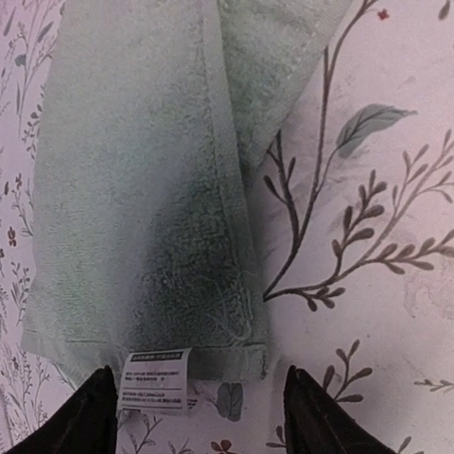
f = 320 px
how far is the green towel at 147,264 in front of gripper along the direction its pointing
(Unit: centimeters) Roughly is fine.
5
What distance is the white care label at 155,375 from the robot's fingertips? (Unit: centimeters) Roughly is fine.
3
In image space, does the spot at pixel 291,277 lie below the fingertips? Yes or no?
No
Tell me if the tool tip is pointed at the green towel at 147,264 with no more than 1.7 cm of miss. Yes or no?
No
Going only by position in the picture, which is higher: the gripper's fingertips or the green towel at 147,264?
The green towel at 147,264
